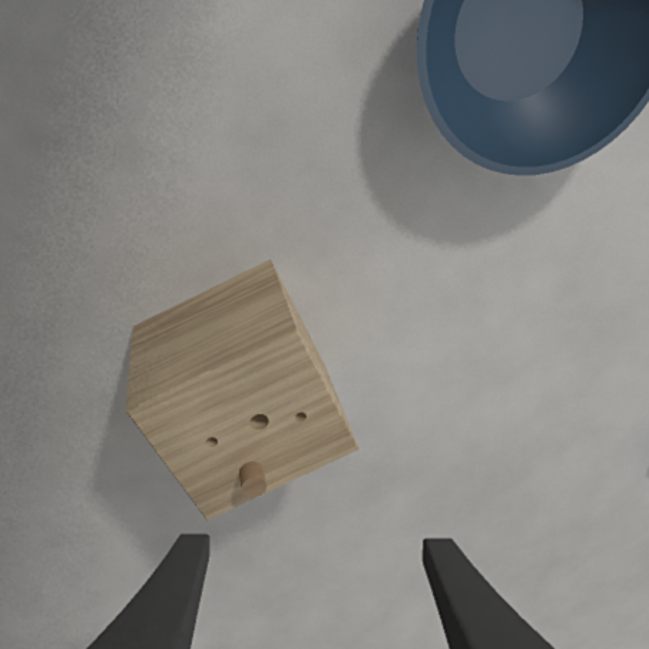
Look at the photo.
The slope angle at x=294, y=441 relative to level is 0 degrees.
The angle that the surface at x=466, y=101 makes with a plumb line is 48 degrees.
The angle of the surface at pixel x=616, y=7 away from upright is 46 degrees.
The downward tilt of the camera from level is 59 degrees.
